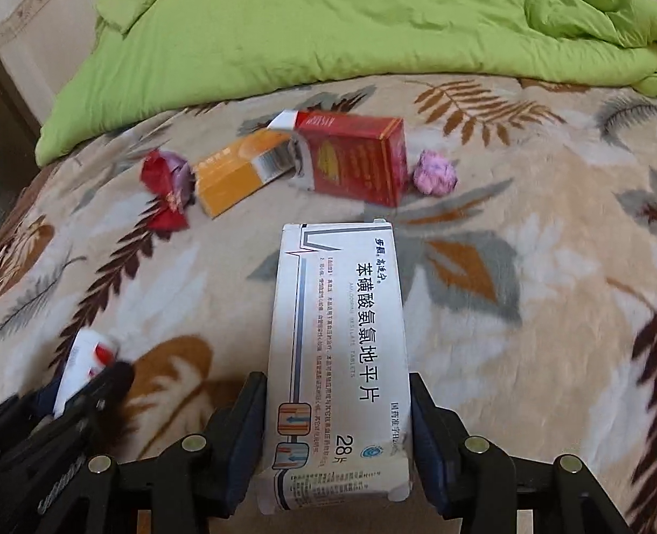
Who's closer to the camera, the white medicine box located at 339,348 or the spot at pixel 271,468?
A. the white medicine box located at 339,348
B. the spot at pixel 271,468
B.
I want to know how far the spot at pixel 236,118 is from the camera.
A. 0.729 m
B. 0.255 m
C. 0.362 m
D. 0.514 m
C.
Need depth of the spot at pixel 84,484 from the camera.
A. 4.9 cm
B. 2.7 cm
A.
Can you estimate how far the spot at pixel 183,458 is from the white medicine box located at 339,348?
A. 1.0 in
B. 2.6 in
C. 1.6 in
B.
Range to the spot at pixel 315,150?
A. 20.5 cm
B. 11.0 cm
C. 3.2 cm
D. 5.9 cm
A.
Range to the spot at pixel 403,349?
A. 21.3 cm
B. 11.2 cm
B.
